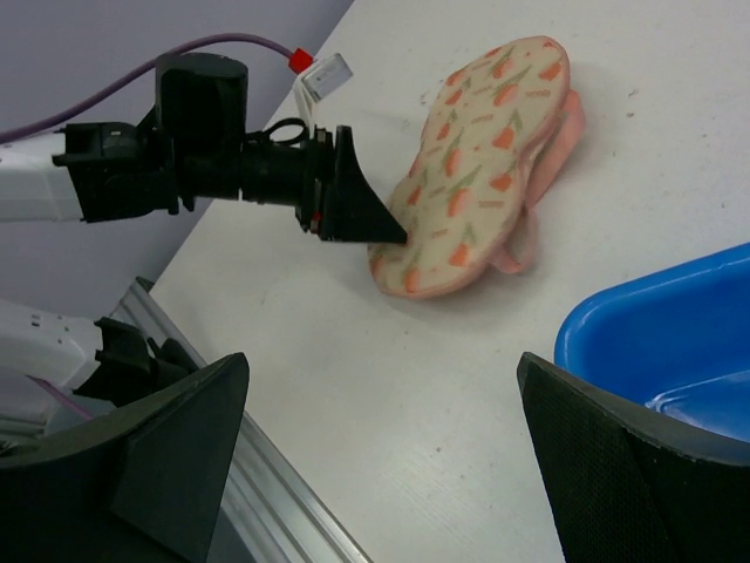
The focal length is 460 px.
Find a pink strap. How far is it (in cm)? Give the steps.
Position in the image: (553, 157)
Edge pixels: (507, 273), (580, 106)
Size in the image = sqrt((580 - 507)^2 + (273 - 106)^2) = 182 px
Physical size ≈ 17.8 cm
Distance = focal length * physical size / size in the image = 460 * 17.8 / 182 = 45.0 cm
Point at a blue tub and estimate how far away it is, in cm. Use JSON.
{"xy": [662, 339], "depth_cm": 29.2}
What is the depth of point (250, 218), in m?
0.713
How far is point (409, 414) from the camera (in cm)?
44.5
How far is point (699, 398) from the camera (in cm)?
33.0
